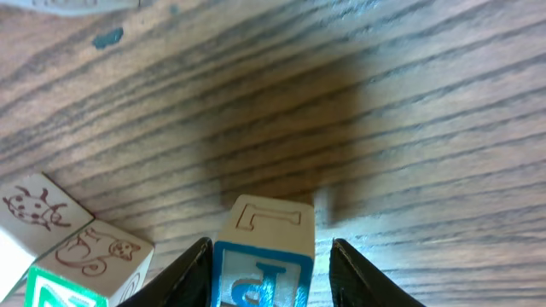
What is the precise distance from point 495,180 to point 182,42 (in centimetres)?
11.6

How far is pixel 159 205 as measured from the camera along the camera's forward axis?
115 mm

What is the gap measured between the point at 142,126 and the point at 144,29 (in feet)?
0.114

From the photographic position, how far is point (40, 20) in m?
0.099

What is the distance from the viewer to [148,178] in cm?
11.2

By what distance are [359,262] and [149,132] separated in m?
0.085

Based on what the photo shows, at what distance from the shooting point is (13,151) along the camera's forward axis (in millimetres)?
117

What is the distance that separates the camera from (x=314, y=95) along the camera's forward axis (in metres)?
0.093

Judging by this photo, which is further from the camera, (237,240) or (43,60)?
(43,60)

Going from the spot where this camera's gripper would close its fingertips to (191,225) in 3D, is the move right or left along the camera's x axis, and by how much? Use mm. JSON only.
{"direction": "left", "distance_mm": 33}

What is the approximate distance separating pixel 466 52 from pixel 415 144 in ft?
0.102

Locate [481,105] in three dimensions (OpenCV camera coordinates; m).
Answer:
(0.067, -0.015, 0.087)

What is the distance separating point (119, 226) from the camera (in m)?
0.121

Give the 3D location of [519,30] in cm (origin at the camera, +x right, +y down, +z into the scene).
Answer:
(7.2, -3.5, 7.9)

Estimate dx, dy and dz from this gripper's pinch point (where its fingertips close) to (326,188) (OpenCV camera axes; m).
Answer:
(0.021, -0.021, 0.007)

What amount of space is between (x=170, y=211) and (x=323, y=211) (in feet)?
0.206

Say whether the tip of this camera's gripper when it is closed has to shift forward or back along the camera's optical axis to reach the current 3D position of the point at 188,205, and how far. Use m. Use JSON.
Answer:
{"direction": "forward", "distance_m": 0.018}

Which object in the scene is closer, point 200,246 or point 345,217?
point 200,246

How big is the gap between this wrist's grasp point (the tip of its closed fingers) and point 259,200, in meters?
0.020

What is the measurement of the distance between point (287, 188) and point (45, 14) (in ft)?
0.352

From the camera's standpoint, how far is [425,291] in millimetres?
110

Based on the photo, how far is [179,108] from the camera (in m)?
0.101

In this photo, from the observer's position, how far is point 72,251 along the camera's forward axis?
4.06 inches

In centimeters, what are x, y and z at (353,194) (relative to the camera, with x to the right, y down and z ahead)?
(3.0, 1.5, 10.1)
